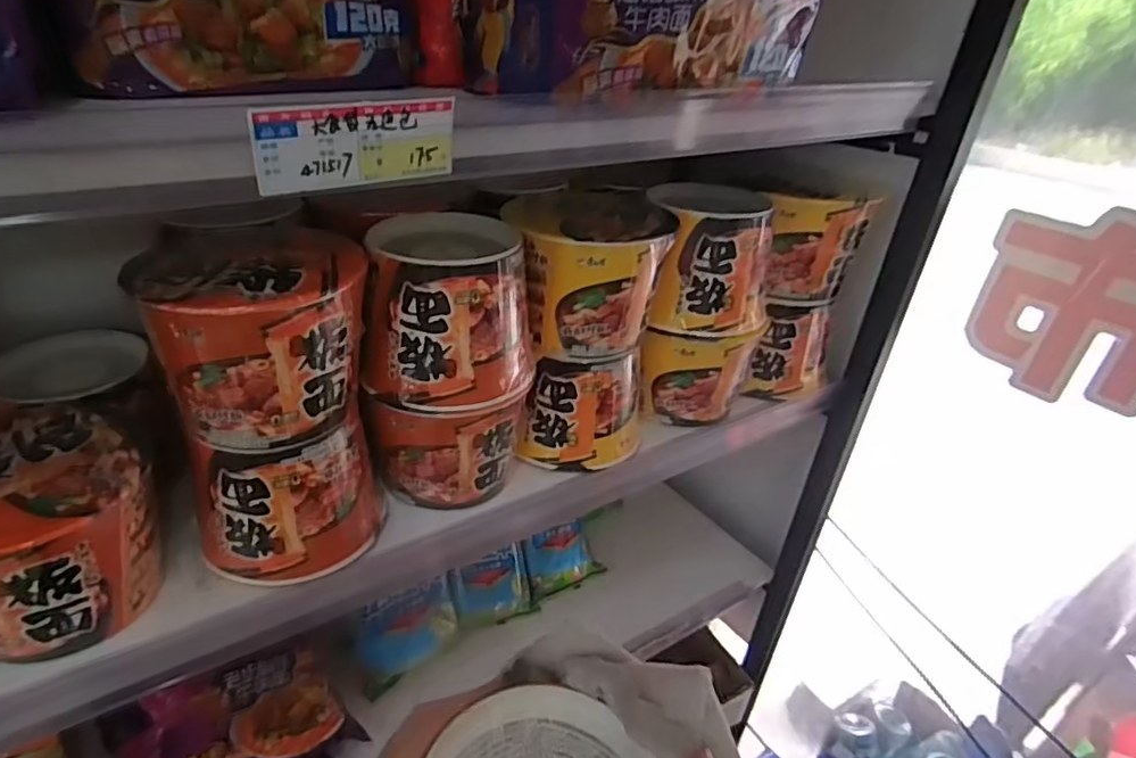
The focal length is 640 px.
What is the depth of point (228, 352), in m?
0.376
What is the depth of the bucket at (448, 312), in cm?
47.6
